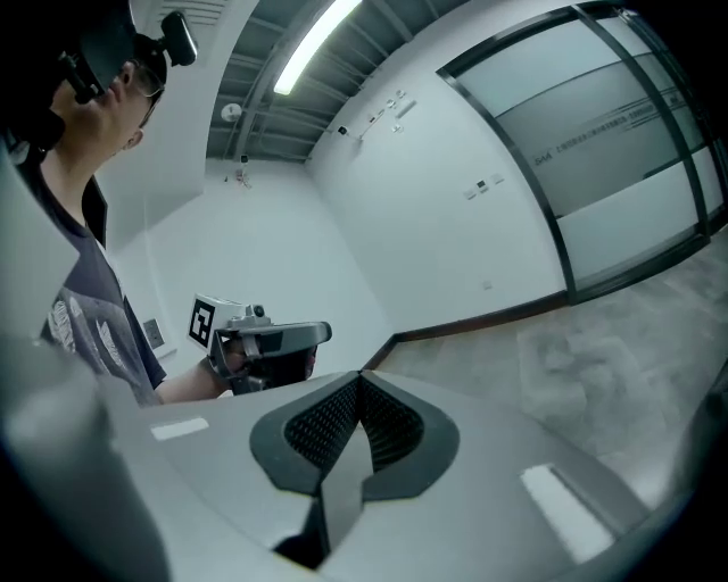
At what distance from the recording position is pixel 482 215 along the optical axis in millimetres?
1307

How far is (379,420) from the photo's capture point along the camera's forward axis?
0.277 feet

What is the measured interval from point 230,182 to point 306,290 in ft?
5.335

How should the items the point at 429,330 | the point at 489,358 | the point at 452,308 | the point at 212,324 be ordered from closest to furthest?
the point at 212,324, the point at 489,358, the point at 452,308, the point at 429,330

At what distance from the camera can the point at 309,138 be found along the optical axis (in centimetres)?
204.6

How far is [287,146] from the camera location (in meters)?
1.984

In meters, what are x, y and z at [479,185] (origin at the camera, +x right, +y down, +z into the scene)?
(1.046, -0.926, 1.229)

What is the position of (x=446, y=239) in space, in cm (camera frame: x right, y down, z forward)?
(84.8, -50.5, 160.3)

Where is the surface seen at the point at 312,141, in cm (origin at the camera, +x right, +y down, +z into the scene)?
(-77.7, -228.1, 211.5)

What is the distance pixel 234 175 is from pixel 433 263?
2607 millimetres

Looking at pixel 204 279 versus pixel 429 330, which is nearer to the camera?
pixel 204 279

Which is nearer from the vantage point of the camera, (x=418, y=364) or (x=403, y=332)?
(x=418, y=364)

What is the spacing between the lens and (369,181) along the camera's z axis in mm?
1903

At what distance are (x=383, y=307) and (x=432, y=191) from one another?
1.598 m

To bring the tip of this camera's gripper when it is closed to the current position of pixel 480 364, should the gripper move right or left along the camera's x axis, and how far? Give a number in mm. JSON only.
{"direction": "right", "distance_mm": 988}

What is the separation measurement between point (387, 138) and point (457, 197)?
1.049m

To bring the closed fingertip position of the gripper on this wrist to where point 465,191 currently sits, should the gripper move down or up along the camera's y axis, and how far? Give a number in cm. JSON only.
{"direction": "up", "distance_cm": 95.4}

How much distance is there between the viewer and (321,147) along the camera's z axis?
7.004 ft

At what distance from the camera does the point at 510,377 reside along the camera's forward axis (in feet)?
2.935

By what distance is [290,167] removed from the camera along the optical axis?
7.296 ft

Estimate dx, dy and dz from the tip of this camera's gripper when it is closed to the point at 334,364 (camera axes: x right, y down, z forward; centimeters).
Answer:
(-29.3, 76.6, 165.9)

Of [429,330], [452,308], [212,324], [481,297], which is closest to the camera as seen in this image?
[212,324]

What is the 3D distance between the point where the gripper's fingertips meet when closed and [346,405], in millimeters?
23

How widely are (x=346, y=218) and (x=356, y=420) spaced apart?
2.481 metres

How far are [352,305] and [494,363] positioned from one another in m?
1.633

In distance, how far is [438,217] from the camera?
1577 millimetres

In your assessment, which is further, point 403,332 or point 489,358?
point 403,332
